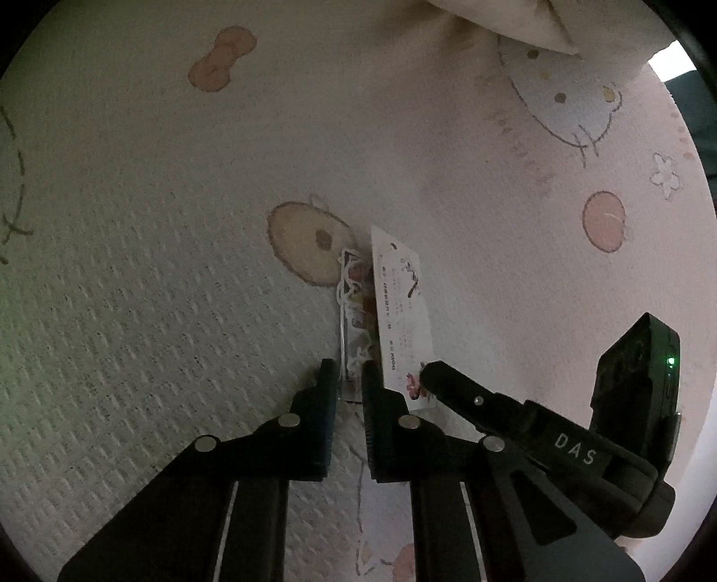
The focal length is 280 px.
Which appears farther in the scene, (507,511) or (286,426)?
(286,426)

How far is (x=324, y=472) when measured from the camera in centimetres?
6.0

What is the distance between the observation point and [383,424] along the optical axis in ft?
0.251

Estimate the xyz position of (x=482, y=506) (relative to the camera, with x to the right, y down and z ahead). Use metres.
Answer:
(0.030, 0.048, 0.046)

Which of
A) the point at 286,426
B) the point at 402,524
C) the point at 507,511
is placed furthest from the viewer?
the point at 402,524

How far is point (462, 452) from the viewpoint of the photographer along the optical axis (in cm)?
6.3

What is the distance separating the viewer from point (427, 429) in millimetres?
72

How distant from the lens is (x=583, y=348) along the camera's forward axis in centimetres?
22.8

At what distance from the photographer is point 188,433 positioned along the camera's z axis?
0.067 metres

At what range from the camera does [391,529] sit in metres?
0.091

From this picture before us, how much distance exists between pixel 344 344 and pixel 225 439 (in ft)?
0.206

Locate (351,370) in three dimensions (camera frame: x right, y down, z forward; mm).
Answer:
(-2, 30, 114)

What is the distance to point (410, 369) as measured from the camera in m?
0.128

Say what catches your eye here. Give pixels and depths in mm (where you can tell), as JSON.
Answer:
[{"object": "white printed card", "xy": [403, 313], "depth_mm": 135}, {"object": "thin clear packet", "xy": [353, 313]}, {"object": "pale textured cloth", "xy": [179, 268]}]

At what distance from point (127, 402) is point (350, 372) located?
0.087 meters

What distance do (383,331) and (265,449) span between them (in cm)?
7.6

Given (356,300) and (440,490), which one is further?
(356,300)
